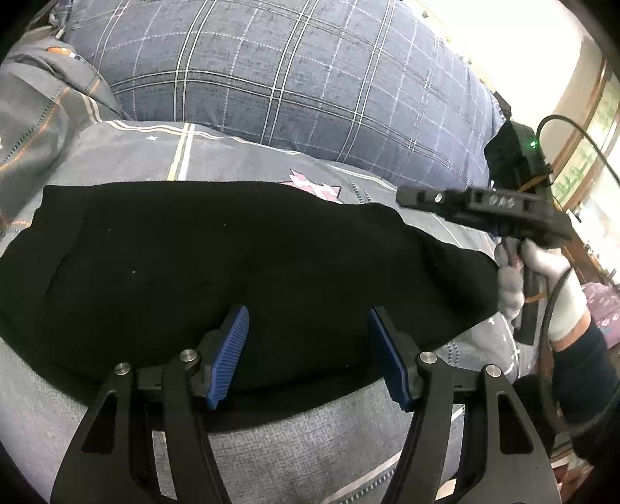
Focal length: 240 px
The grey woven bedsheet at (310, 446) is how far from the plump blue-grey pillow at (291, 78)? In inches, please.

17.2in

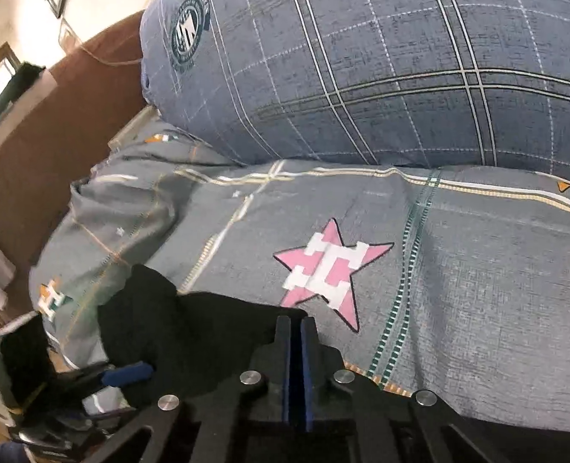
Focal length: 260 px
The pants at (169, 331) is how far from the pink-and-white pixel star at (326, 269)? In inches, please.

5.7in

